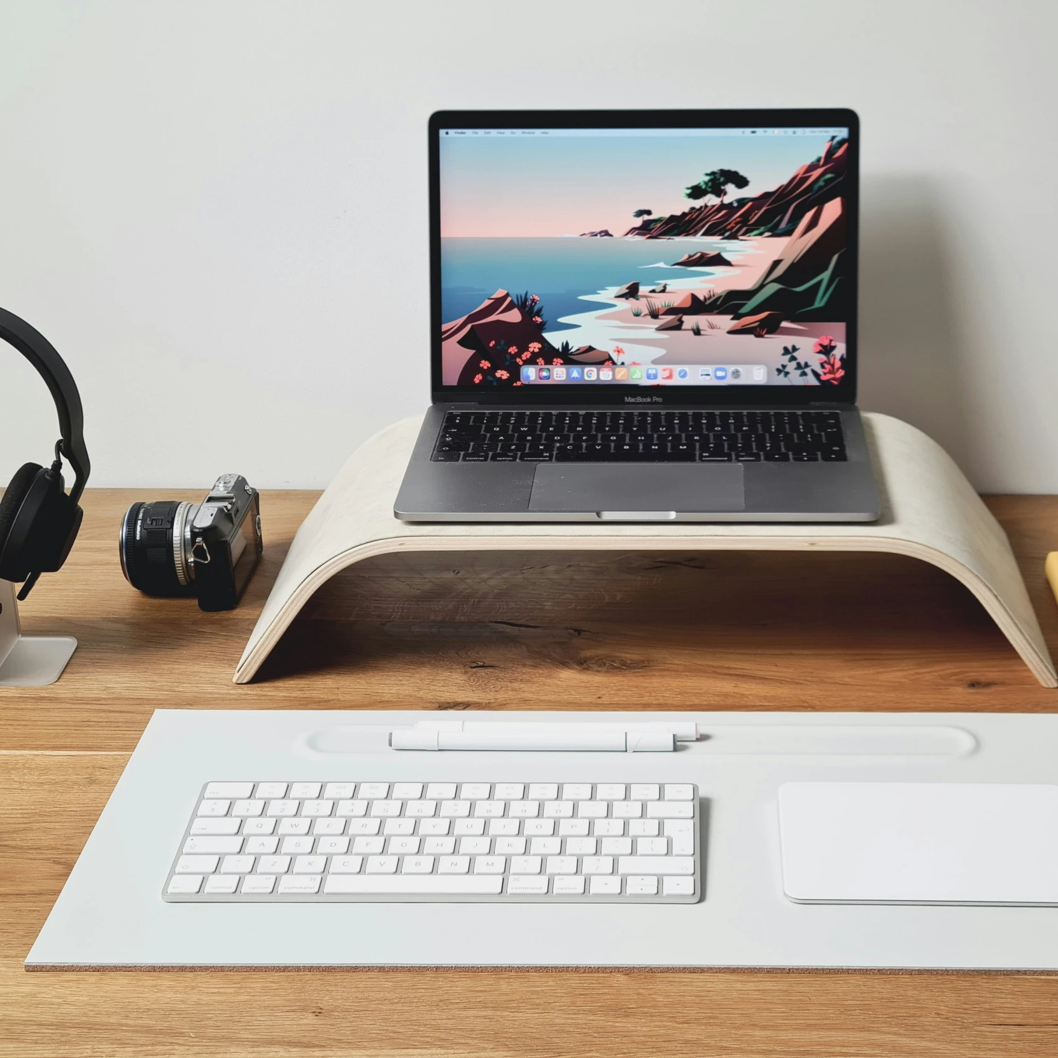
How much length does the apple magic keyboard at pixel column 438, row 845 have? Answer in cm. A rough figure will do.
28 centimetres.
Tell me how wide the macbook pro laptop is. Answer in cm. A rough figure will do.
29 centimetres.
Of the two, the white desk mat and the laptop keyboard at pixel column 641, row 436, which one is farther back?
The laptop keyboard.
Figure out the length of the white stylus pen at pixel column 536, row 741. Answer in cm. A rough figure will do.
17 centimetres.
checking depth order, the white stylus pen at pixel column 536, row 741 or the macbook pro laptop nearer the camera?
The white stylus pen.
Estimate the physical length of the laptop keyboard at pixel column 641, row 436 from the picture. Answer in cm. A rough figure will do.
27 centimetres.
